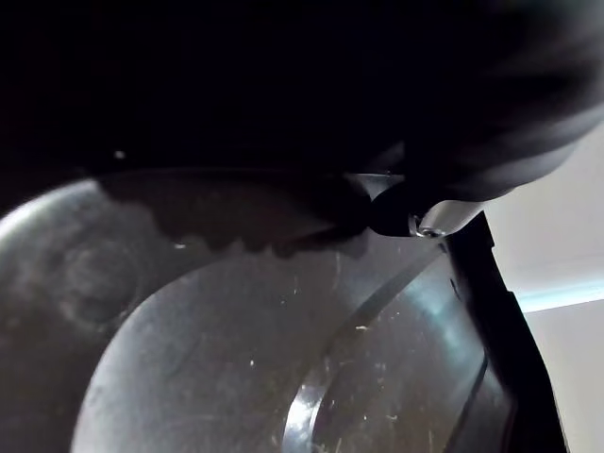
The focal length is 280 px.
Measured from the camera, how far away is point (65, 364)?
0.053 metres

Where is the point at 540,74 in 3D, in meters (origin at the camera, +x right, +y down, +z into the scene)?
(0.035, -0.024, 0.043)

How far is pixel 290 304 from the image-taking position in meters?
0.082

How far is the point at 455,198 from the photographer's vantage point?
72 millimetres

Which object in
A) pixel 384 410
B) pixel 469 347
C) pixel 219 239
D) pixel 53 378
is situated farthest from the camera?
pixel 469 347

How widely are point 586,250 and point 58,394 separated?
0.944m

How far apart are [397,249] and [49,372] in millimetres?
107

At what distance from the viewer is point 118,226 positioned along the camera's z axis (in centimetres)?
6.2

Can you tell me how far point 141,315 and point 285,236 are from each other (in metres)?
0.041

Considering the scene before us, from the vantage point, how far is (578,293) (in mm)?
675

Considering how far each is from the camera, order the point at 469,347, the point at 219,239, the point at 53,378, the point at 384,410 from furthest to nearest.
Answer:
the point at 469,347 > the point at 384,410 > the point at 219,239 > the point at 53,378

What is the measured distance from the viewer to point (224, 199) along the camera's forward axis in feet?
0.249

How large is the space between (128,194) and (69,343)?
3.2 cm

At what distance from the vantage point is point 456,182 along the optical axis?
6.8 centimetres

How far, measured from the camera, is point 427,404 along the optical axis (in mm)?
114

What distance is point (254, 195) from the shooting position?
3.17 inches

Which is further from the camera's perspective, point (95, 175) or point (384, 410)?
point (384, 410)

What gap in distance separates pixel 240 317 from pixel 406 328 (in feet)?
0.235

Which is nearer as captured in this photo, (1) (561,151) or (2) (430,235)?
(1) (561,151)

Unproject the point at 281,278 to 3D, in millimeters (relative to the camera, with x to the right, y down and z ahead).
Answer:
(-8, 12, 82)

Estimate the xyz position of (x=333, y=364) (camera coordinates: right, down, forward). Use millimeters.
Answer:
(8, 40, 89)

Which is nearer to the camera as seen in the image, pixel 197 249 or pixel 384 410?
pixel 197 249
